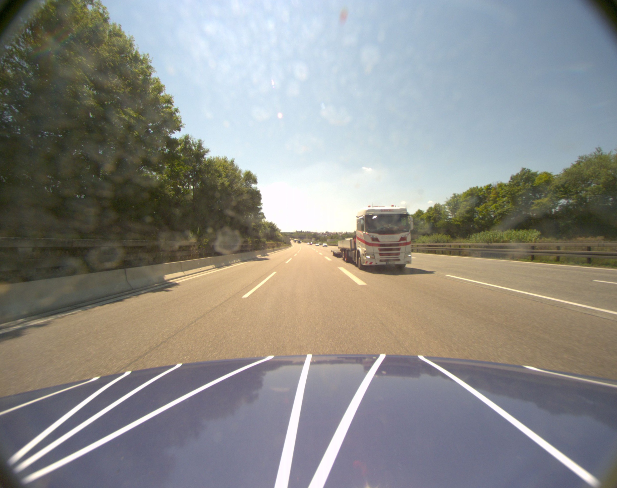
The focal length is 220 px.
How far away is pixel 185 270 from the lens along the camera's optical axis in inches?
472

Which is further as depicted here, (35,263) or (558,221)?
(558,221)

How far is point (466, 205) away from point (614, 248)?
50374 mm

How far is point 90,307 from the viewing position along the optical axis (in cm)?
645

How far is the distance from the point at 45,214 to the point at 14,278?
3.71m

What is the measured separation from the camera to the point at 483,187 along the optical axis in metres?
51.1

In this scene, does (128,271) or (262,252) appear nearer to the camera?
(128,271)

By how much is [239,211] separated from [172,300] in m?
22.2

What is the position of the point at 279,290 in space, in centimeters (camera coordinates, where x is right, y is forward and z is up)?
(-113, 808, -163)

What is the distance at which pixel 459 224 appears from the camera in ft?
189

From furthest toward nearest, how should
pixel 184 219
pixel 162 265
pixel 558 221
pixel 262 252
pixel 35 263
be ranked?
1. pixel 558 221
2. pixel 262 252
3. pixel 184 219
4. pixel 162 265
5. pixel 35 263

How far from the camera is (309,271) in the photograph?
13231mm

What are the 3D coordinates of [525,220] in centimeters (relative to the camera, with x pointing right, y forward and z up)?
(4139, 4147, 492)

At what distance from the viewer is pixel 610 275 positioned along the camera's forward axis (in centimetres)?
877

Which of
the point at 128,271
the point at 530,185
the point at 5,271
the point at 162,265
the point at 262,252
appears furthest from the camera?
the point at 530,185

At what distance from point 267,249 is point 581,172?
4800 cm

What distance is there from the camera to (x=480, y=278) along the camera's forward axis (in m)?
8.80

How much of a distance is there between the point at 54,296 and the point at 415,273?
515 inches

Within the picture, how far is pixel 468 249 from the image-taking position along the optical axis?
18735 mm

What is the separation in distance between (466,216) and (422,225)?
20.1m

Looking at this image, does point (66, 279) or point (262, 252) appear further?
point (262, 252)

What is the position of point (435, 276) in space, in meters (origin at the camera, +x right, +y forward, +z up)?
(5.72, 9.88, -1.37)

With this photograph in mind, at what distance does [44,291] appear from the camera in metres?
5.65
